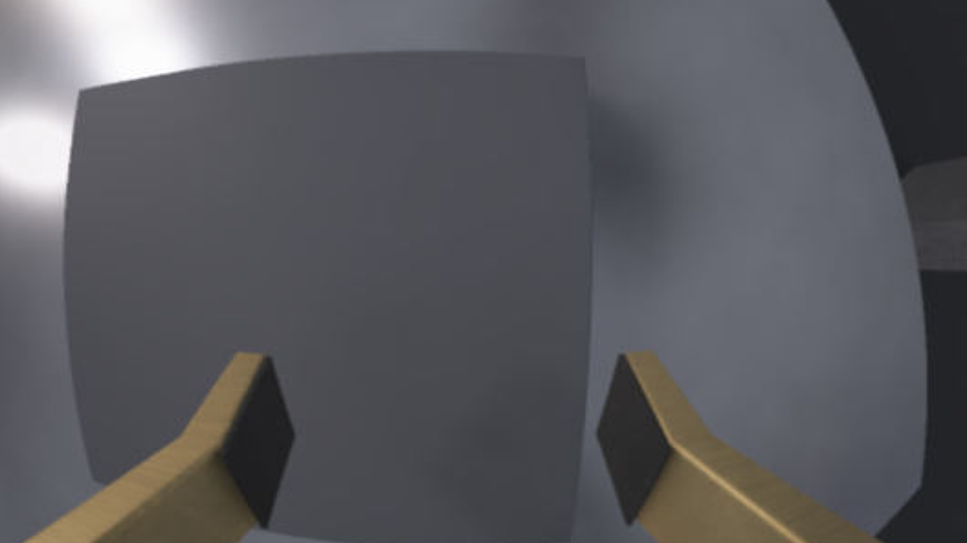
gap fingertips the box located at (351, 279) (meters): 0.047
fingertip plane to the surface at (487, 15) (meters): 0.100
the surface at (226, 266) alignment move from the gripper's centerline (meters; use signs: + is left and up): [+0.063, +0.009]
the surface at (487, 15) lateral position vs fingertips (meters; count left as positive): -0.016
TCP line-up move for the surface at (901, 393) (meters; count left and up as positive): [-0.248, -0.074]
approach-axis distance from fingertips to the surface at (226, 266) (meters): 0.041
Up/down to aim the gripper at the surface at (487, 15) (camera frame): up
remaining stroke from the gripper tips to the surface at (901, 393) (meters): 0.026
